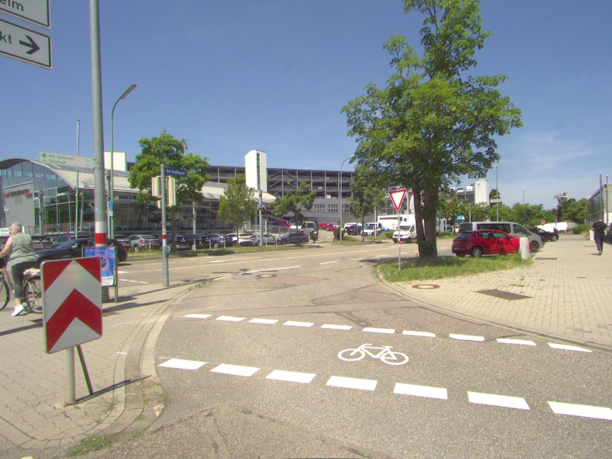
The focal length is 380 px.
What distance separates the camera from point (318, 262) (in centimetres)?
1976

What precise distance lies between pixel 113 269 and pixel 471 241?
16.4m

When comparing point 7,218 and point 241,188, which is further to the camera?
point 7,218

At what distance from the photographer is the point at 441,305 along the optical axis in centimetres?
807

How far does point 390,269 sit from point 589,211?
256ft

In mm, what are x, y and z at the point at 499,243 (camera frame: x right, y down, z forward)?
(9997, 699, 18972)

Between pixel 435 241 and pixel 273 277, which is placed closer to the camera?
pixel 273 277

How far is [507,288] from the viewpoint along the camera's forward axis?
953cm

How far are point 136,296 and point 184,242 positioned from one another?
25.5m

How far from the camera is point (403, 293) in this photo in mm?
9811

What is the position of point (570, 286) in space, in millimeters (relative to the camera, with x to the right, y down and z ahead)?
(6841, 1413, 9396)

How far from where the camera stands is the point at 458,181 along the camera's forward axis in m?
14.0

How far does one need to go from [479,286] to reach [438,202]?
5.80 metres

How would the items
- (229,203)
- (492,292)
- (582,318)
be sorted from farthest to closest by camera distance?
1. (229,203)
2. (492,292)
3. (582,318)

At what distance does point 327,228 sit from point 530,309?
2742 inches

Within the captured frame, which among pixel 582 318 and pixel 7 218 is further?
pixel 7 218

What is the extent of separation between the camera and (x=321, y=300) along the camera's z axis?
344 inches

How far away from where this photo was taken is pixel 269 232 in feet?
176

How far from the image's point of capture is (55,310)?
7786mm

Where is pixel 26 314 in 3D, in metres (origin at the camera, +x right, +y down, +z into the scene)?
(-5.40, 1.59, 7.47)

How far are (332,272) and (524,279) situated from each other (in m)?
6.61

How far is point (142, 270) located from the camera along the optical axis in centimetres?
1676

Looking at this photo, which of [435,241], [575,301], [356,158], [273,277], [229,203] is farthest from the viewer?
[229,203]
